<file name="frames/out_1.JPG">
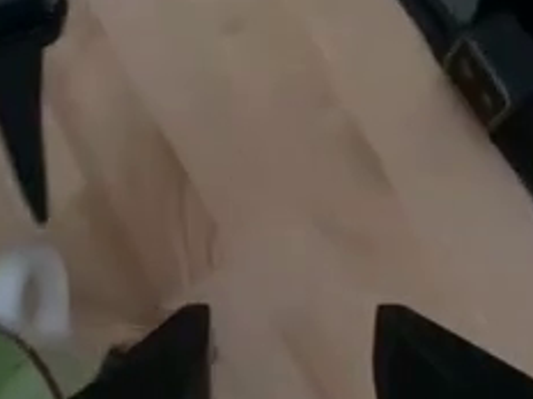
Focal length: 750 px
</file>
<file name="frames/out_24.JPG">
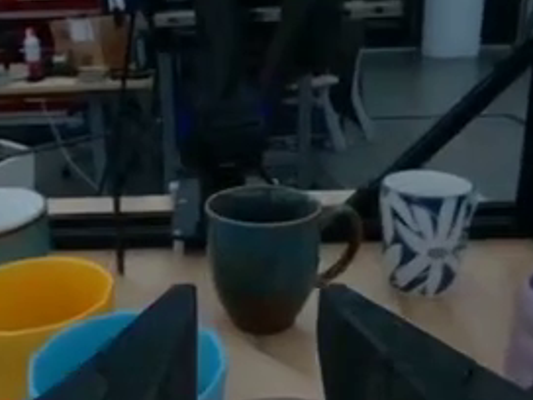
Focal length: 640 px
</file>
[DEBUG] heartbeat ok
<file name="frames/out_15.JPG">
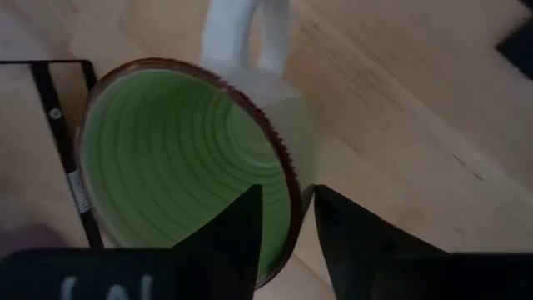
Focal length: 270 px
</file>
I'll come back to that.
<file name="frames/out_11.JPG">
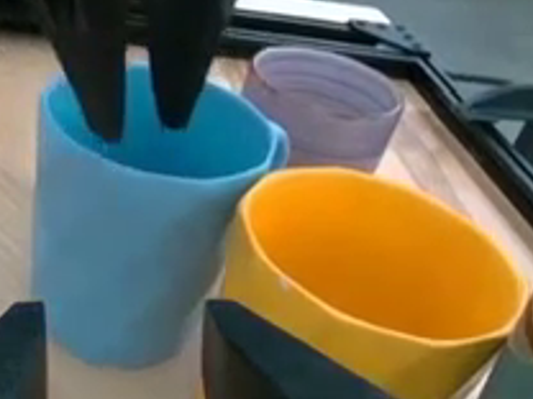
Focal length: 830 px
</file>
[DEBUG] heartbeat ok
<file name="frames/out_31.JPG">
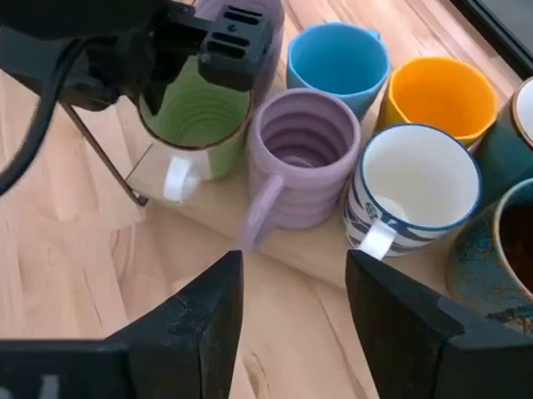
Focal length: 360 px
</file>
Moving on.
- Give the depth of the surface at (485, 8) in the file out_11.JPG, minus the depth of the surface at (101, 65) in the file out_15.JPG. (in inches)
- 142.4 inches.
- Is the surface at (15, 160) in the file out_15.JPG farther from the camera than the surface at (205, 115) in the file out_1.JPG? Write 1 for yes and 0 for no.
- 0
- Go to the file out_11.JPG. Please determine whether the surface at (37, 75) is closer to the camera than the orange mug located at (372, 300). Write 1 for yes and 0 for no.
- 0
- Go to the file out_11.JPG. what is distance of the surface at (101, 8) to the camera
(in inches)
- 9.2 inches.
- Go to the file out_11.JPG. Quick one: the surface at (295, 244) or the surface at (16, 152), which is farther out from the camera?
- The surface at (16, 152).
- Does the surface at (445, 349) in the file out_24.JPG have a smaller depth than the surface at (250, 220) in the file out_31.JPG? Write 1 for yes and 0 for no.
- 1
